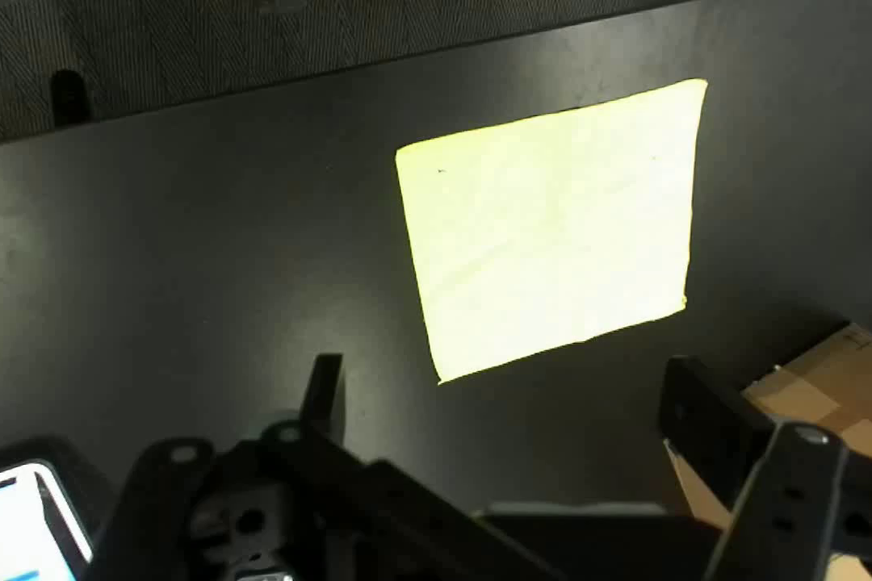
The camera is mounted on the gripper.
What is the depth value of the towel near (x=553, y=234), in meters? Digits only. 0.707
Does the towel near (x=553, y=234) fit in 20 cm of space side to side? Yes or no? no
